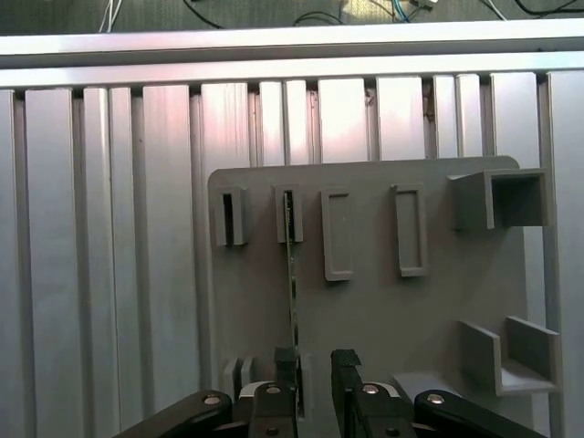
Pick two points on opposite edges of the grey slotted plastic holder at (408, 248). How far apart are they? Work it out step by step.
True span ≈ 20.6 cm
Edges: (214, 305), (525, 291)
Span in the image = √((525 − 214)² + (305 − 291)²) = 311 px
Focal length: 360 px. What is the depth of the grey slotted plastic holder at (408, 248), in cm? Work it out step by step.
Depth = focal length × true span / span in the image = 360 × 20.6 / 311 = 23.8 cm
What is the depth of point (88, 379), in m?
0.241
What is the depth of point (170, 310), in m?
0.242
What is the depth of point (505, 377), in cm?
20.8
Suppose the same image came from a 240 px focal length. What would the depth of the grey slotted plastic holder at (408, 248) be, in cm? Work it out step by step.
Depth = focal length × true span / span in the image = 240 × 20.6 / 311 = 15.9 cm
